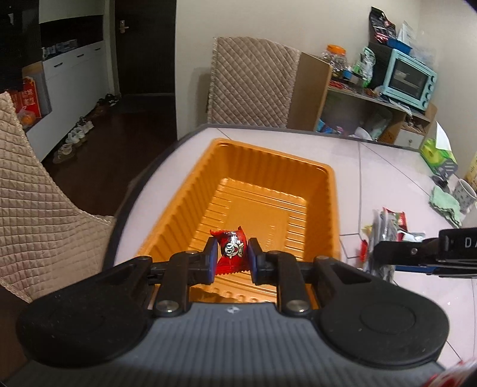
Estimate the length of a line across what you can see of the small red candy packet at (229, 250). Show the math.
Actual size ≈ 2.9 cm
Edges: (227, 230), (233, 273)
Size in pixels = √((233 - 227)² + (273 - 230)²) = 43 px
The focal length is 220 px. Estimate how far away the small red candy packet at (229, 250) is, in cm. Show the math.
Distance from the camera = focal length · actual size / size in pixels = 220 · 2.9 / 43 = 14.8 cm
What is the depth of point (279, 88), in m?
1.056
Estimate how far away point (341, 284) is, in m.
0.067
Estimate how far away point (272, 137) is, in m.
0.552
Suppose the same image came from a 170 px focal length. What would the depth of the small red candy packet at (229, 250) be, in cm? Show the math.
Distance from the camera = focal length · actual size / size in pixels = 170 · 2.9 / 43 = 11.5 cm
